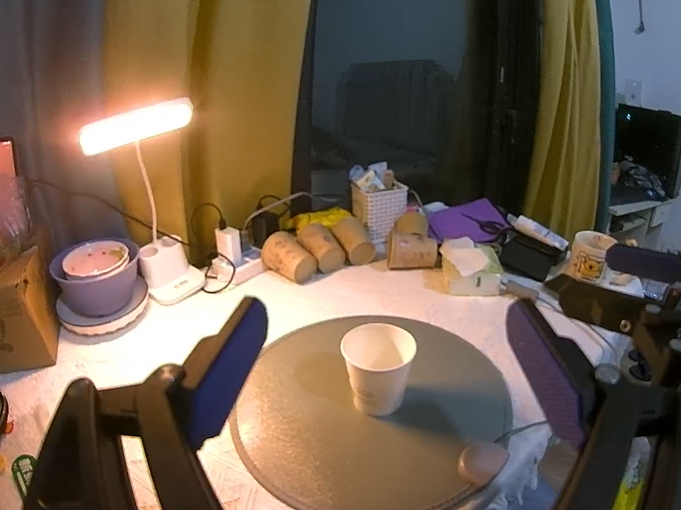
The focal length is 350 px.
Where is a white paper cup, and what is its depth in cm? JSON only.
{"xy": [378, 352], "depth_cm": 35.6}
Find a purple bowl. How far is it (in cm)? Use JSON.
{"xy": [99, 296], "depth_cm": 35.7}
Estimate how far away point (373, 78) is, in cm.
87.6
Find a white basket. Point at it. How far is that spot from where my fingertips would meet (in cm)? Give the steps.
Where the fingertips would meet: at (383, 302), depth ≈ 13.1 cm
White basket: at (378, 209), depth ≈ 73.0 cm
Ahead = object depth − fingertip depth = 73.0 − 13.1 = 59.9 cm
Right of the fingertips ≈ -1.0 cm
Down from the fingertips ≈ -4.1 cm
Total distance = √(ahead² + right² + down²) = √(59.9² + (-1.0)² + (-4.1)²) = 60.0 cm
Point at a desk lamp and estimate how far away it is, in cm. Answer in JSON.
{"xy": [168, 273], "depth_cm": 50.5}
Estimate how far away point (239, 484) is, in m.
0.222
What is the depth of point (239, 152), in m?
0.585
